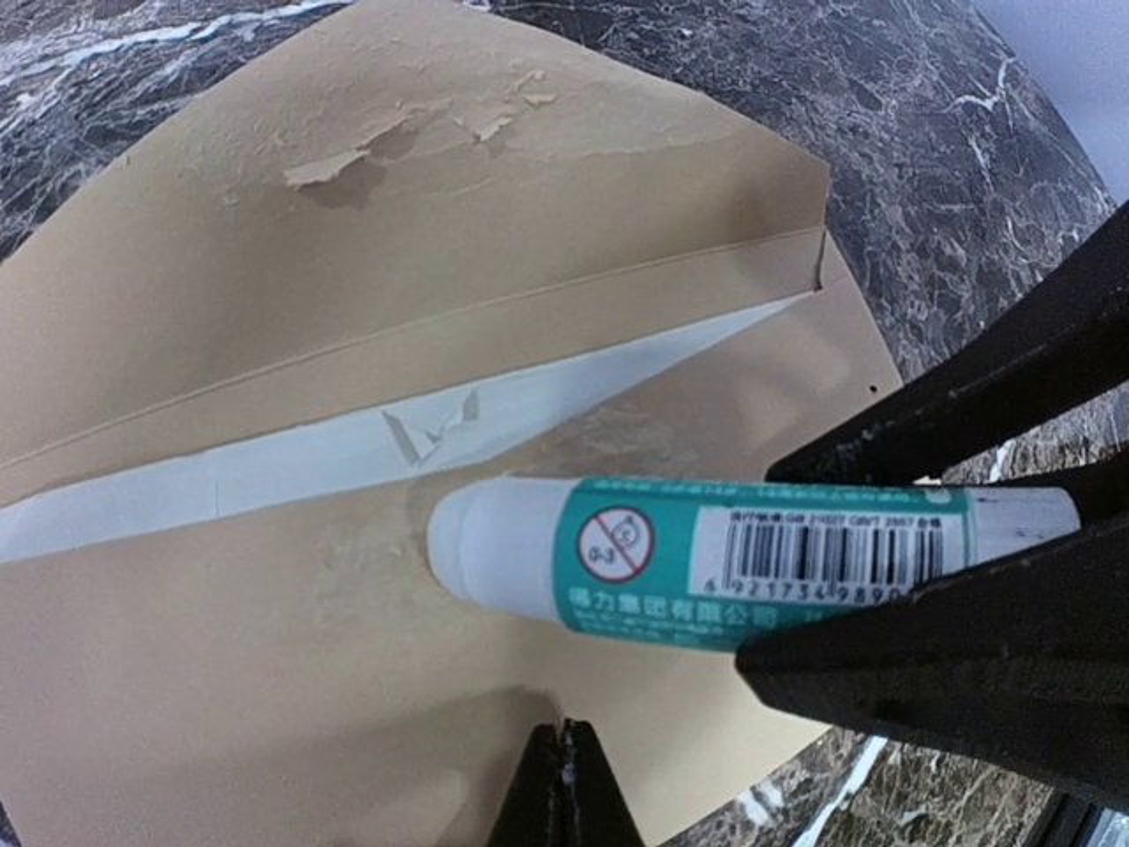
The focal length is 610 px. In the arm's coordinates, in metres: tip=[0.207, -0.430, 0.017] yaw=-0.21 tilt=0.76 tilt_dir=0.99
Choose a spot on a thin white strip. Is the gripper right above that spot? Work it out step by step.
Thin white strip: pixel (464, 424)
Going straight down, the gripper lands at: (556, 741)
Gap right in the picture ≈ -0.017 m
Gap up in the picture ≈ 0.056 m
Picture right, in the arm's axes = (cos(yaw), sin(yaw)) = (cos(-0.21), sin(-0.21)) = (0.978, -0.208)
Picture up, in the arm's axes = (-sin(yaw), cos(yaw)) = (0.208, 0.978)
Move = gap right · picture right + gap up · picture up = -0.017 · (0.978, -0.208) + 0.056 · (0.208, 0.978) = (-0.005, 0.058) m
New position = tip + move = (0.207, -0.430) + (-0.005, 0.058) = (0.202, -0.372) m
Length of the move = √((-0.005)² + 0.058²) = 0.058 m
Lined up (within 0.02 m)? 0.058 ≥ 0.02, so no
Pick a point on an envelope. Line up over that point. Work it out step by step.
Envelope: pixel (441, 251)
Going straight down, the gripper lands at: (556, 741)
Gap right in the picture ≈ -0.023 m
Gap up in the picture ≈ 0.087 m
Picture right, in the arm's axes = (cos(yaw), sin(yaw)) = (cos(-0.21), sin(-0.21)) = (0.978, -0.208)
Picture up, in the arm's axes = (-sin(yaw), cos(yaw)) = (0.208, 0.978)
Move = gap right · picture right + gap up · picture up = -0.023 · (0.978, -0.208) + 0.087 · (0.208, 0.978) = (-0.004, 0.090) m
New position = tip + move = (0.207, -0.430) + (-0.004, 0.090) = (0.203, -0.340) m
Length of the move = √((-0.004)² + 0.090²) = 0.090 m
Lined up before moving (within 0.02 m)? 0.090 ≥ 0.02, so no
